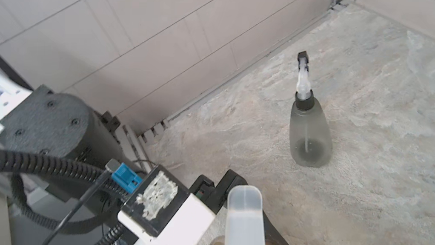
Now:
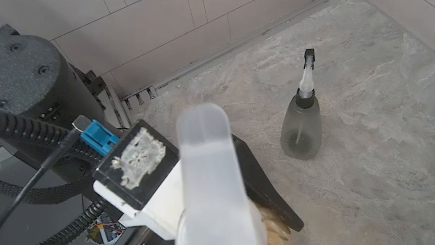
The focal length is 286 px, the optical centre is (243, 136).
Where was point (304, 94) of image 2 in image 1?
[303, 96]
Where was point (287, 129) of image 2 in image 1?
[297, 138]
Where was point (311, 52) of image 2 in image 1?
[304, 55]
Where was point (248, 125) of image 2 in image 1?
[258, 141]
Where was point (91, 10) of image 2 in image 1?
[103, 55]
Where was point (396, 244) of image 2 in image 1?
[429, 243]
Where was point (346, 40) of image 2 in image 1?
[348, 47]
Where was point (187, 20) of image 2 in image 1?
[192, 53]
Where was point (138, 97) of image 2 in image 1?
[153, 130]
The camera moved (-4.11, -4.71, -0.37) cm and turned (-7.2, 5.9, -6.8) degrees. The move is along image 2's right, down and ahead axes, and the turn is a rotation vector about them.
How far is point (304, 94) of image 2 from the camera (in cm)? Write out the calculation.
In image 1: (303, 96)
Lens distortion: small
Without the rotation = (303, 96) rotated by (7.2, -5.9, 6.8) degrees = (280, 65)
Shift in y = 65 − 94 = -29 px
Pixels from centre = 65 − 136 = -71 px
Depth = (focal length × move down − pixels from centre × move ahead) ÷ shift = (286 × (-4.71) − (-71) × (-0.37)) ÷ (-29) = (-1347.06 − 26.27) ÷ (-29) = -1373.33 ÷ (-29) = 47.4 cm
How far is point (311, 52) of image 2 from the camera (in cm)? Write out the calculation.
In image 1: (304, 55)
Lens distortion: small, but non-square pixels can throw off triangulation
Estimated depth ≈ 45.6 cm
